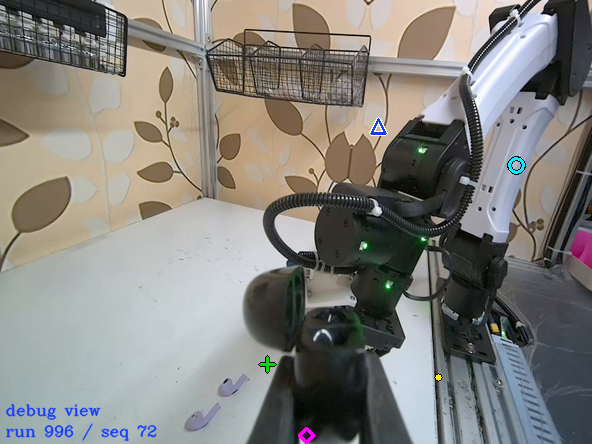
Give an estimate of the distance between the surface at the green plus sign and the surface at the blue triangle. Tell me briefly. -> I get 0.595 m.
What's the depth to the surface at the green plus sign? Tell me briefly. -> 0.366 m or so.
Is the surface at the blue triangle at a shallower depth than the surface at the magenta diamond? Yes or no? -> no
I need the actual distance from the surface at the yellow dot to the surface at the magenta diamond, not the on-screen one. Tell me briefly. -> About 0.363 m.
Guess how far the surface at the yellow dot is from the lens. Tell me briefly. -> Its depth is about 0.349 m.
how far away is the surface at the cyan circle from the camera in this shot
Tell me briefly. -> Close to 0.338 m.
